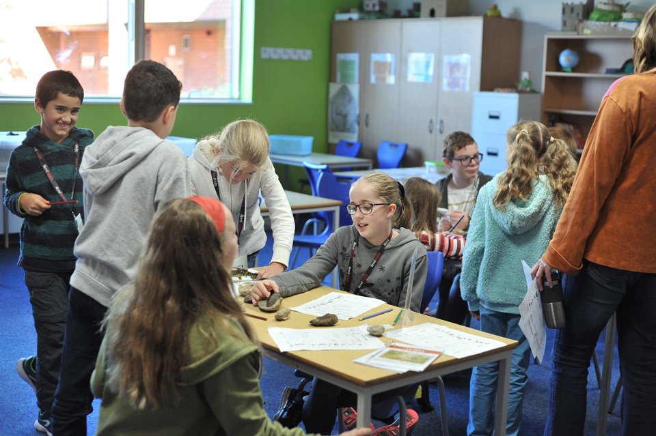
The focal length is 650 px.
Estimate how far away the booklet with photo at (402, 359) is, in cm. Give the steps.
Edge pixels: (352, 361), (441, 351)
True size ≈ 21.0 cm
Size in the image = √((441 − 352)² + (361 − 351)²) = 90 px
Depth = focal length × true size / size in the image = 650 × 21.0 / 90 = 151.7 cm
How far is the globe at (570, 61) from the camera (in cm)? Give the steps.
Edge pixels: (567, 48), (567, 72)
True size ≈ 21.3 cm
Size in the image = 72 − 48 = 24 px
Depth = focal length × true size / size in the image = 650 × 21.3 / 24 = 576.9 cm
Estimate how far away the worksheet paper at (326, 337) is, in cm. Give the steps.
Edge pixels: (273, 341), (377, 337)
True size ≈ 26.6 cm
Size in the image = √((377 − 273)² + (341 − 337)²) = 104 px
Depth = focal length × true size / size in the image = 650 × 26.6 / 104 = 166.2 cm
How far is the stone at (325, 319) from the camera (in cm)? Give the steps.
Edge pixels: (309, 320), (338, 320)
True size ≈ 7.7 cm
Size in the image = 338 − 309 = 29 px
Depth = focal length × true size / size in the image = 650 × 7.7 / 29 = 172.6 cm
